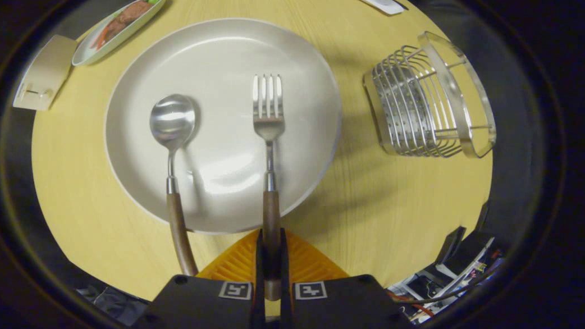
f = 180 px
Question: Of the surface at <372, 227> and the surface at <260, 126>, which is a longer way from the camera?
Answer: the surface at <372, 227>

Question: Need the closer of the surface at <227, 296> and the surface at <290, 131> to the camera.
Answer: the surface at <227, 296>

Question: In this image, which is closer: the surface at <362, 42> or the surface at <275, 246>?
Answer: the surface at <275, 246>

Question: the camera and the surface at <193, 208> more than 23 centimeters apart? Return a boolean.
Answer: false

